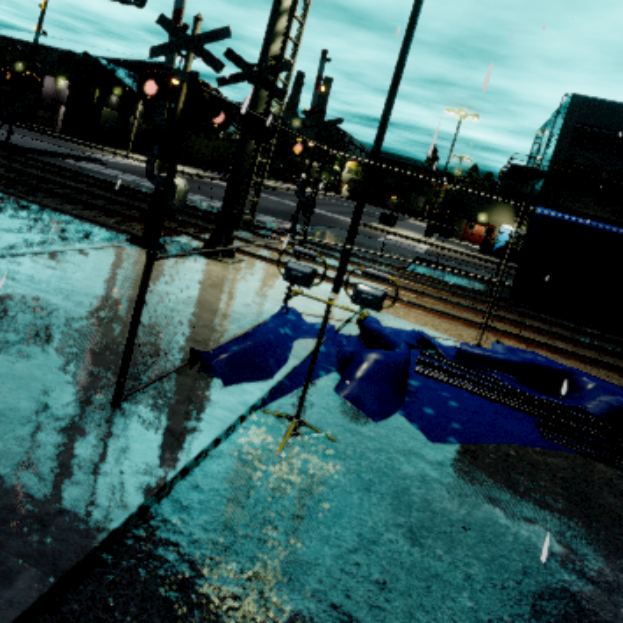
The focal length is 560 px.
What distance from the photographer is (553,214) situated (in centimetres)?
1127

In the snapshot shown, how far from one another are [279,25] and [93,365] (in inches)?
375

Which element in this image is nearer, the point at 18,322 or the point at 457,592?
the point at 457,592

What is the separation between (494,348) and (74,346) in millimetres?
8070

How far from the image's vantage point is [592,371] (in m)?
12.9

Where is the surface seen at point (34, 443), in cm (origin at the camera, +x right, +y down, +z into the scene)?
(-215, 99, 433)

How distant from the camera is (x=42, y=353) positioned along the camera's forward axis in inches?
229

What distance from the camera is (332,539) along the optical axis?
464cm

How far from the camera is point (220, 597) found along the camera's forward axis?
12.2 ft

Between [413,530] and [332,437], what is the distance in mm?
1393

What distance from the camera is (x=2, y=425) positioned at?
4.41m

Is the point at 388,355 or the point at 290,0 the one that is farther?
the point at 290,0

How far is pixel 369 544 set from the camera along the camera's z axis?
15.5 feet

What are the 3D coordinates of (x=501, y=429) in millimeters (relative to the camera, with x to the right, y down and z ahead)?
(2490, 1506, 7956)

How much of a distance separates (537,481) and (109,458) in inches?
190

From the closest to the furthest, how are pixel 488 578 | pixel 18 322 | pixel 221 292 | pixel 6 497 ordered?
pixel 6 497 < pixel 488 578 < pixel 18 322 < pixel 221 292

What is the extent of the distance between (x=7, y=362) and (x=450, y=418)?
213 inches

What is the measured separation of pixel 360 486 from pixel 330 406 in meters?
1.71

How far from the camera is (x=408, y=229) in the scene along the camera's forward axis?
52641mm

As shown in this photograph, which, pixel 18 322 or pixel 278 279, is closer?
pixel 18 322

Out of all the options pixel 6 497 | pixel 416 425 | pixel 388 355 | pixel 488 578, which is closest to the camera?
pixel 6 497

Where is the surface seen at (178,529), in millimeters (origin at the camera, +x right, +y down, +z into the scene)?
(-972, 1525, 4180)

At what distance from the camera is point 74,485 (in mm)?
4031
